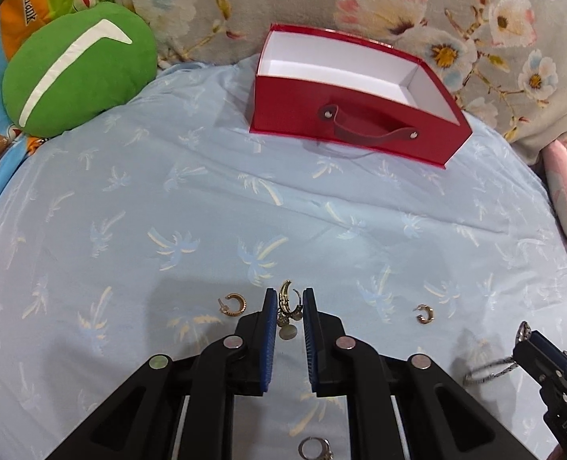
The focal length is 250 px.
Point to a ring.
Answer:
[315,449]

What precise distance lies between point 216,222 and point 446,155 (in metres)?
0.36

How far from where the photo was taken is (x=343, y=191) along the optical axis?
0.874ft

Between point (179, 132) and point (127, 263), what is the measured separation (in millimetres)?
199

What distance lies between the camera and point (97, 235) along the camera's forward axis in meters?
0.19

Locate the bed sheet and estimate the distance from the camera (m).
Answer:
[209,211], 0.225 m

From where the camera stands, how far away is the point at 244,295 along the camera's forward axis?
182 mm

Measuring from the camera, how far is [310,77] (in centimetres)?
40.4

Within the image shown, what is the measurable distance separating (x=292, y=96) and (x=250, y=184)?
12.3cm

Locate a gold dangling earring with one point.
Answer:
(288,309)

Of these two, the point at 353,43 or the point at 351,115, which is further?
the point at 353,43

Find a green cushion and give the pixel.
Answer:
(77, 67)

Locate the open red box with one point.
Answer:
(353, 132)

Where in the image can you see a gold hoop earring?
[234,304]

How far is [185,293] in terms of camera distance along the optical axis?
0.575ft

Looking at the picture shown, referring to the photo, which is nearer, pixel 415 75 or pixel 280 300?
pixel 280 300

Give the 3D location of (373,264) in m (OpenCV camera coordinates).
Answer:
(0.083, 0.032, 0.213)

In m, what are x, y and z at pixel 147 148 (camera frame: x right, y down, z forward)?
(-0.177, -0.106, 0.273)

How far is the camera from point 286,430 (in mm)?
124

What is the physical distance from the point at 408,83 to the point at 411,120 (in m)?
0.27

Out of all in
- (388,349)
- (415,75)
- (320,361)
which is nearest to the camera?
(320,361)

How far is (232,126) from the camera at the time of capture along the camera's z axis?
1.044 feet

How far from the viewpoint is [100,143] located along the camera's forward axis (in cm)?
27.6
